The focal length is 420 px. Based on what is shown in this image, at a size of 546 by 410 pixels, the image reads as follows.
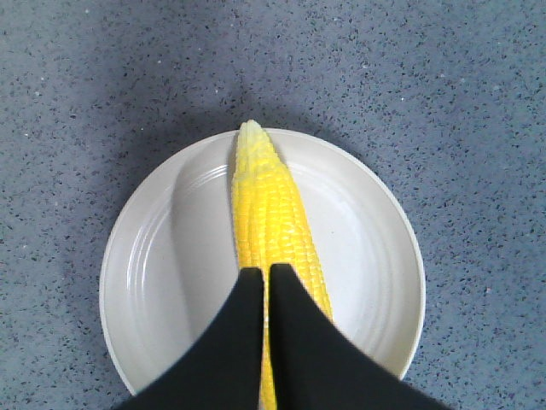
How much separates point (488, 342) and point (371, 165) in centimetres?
14.1

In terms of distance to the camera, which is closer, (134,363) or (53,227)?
(134,363)

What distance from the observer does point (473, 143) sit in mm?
299

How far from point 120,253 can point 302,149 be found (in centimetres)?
13.6

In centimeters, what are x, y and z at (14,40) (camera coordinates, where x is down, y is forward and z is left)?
(-10.4, 30.3, 17.5)

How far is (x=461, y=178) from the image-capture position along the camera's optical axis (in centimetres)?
29.6

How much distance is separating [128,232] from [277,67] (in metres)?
0.15

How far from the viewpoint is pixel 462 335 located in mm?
287

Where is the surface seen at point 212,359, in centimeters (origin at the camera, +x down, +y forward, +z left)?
(2.9, 7.2, 0.8)

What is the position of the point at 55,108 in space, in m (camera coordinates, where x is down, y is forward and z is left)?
(-0.055, 0.299, 0.144)

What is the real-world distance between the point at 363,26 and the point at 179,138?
0.506 ft

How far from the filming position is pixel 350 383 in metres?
0.07

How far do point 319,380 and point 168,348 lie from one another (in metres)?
0.23

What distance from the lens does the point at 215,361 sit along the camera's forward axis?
72 mm

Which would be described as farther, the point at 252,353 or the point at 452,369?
the point at 452,369

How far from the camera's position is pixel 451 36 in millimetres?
306

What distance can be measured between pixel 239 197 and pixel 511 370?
0.713ft

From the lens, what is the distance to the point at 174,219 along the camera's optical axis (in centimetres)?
28.3

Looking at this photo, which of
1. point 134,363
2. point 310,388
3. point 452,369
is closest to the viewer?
point 310,388

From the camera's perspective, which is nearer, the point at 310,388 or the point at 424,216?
the point at 310,388

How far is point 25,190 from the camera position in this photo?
294 millimetres

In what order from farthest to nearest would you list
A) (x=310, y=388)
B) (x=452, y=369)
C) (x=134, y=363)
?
(x=452, y=369)
(x=134, y=363)
(x=310, y=388)

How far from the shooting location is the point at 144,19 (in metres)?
0.30
